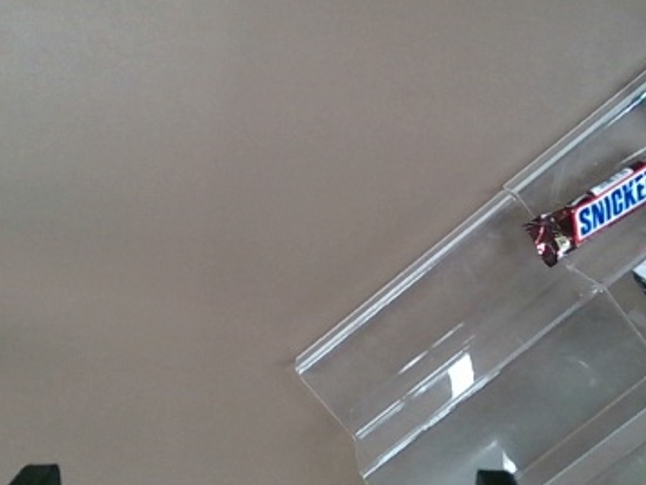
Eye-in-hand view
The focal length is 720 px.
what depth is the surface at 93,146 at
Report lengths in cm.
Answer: 60.0 centimetres
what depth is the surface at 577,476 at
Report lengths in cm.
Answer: 61.5 centimetres
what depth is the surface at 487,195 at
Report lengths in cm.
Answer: 59.9 centimetres
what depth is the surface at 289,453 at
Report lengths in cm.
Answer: 63.4 centimetres
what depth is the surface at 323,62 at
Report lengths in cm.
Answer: 58.4 centimetres
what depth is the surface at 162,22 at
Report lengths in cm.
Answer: 58.1 centimetres
